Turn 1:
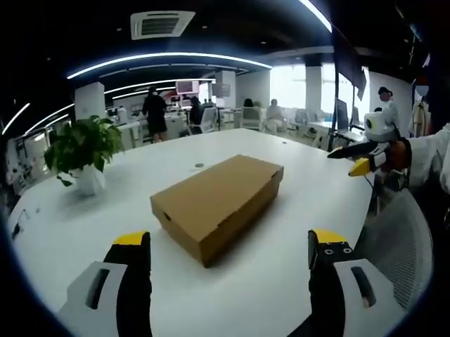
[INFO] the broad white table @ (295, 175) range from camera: 0.52 meters.
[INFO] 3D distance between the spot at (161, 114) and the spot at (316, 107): 4.55 meters.
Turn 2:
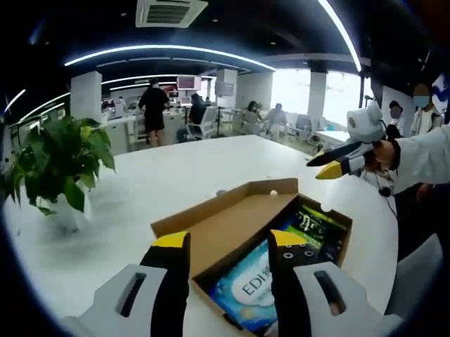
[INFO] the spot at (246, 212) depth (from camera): 0.31 meters.
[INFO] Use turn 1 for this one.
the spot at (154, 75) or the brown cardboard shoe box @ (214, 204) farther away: The spot at (154, 75).
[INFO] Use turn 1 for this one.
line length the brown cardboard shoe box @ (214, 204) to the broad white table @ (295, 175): 0.38 meters.
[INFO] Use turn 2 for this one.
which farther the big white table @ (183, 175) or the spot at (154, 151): The spot at (154, 151).
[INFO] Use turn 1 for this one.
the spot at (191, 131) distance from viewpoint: 2.89 meters.
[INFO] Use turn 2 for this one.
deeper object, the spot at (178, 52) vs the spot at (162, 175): The spot at (178, 52).
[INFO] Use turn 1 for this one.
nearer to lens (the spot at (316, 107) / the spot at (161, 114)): The spot at (161, 114).
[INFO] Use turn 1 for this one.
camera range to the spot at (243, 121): 3.31 meters.
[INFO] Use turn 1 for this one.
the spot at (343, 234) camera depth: 0.25 meters.
